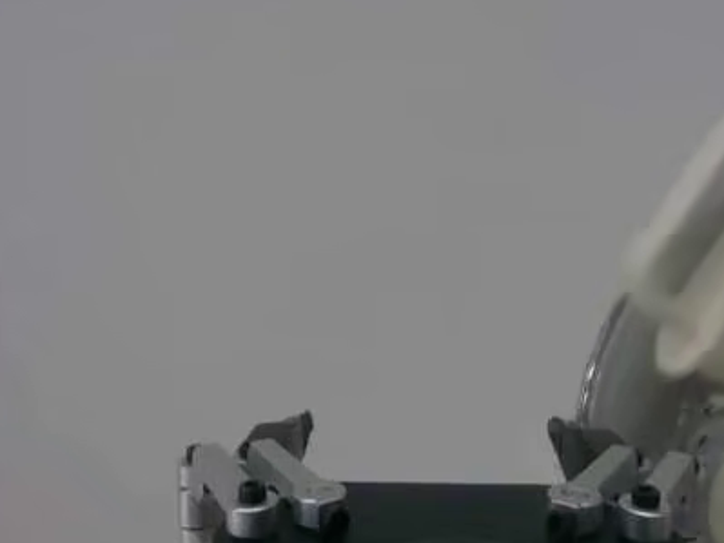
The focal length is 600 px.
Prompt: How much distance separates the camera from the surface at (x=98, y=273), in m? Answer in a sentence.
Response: Relative to the camera, the surface at (x=98, y=273) sits at a depth of 0.582 m.

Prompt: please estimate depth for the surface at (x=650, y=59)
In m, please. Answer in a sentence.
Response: The camera sees the surface at (x=650, y=59) at a depth of 0.552 m.

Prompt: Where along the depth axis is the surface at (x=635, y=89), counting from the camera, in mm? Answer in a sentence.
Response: Looking through the camera, the surface at (x=635, y=89) is about 555 mm away.

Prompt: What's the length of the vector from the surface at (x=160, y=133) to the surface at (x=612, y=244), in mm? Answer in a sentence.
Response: The distance separating the surface at (x=160, y=133) and the surface at (x=612, y=244) is roughly 443 mm.

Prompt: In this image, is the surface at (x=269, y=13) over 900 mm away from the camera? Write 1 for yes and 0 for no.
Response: 0

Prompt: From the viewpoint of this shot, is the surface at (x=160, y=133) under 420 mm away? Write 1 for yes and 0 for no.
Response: 0

